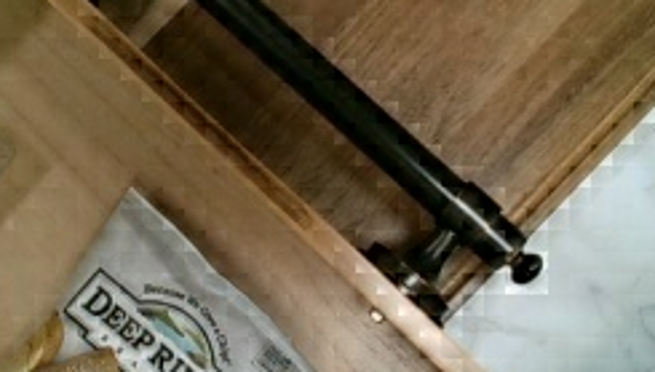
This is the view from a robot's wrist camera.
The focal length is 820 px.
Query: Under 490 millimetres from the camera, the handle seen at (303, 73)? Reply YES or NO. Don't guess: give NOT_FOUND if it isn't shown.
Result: YES
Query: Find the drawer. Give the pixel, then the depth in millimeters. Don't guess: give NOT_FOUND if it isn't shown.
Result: (49, 153), 431 millimetres
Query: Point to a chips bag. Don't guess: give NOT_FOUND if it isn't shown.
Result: (140, 367)
